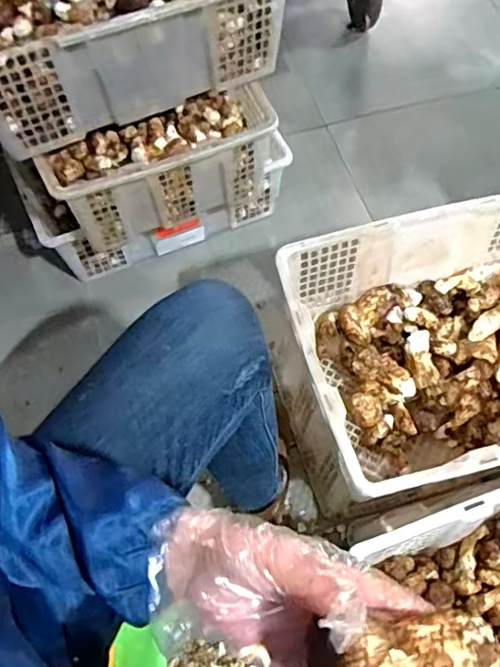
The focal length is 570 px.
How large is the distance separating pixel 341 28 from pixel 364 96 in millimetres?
177

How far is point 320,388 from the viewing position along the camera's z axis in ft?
2.178

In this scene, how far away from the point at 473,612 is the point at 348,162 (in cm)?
90.3

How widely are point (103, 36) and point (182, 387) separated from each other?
485 mm

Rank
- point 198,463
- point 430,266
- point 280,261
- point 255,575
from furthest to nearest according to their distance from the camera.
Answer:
point 430,266 → point 280,261 → point 198,463 → point 255,575

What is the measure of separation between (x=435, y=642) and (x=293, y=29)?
140.2 cm

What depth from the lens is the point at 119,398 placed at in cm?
51.4

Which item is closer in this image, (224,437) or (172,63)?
(224,437)

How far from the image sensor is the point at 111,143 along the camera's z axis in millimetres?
901

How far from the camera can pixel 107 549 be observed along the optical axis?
34.3cm

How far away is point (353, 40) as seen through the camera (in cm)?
140.6

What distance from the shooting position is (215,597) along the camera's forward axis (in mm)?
318

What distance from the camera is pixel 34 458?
0.395 metres

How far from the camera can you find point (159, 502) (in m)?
0.363

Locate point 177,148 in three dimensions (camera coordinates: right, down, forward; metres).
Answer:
(-0.103, -0.267, 0.862)

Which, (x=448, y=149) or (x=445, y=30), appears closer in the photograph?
(x=448, y=149)

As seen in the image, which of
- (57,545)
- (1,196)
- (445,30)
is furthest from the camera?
(445,30)

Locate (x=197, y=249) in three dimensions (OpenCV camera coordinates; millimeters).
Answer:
(-101, -164, 1169)

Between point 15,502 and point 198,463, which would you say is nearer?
point 15,502

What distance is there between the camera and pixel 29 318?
44.06 inches

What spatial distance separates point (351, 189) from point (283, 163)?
207 millimetres

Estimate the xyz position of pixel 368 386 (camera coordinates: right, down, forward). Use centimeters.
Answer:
(16.7, 7.6, 77.7)

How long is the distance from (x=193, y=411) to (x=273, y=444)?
0.604ft
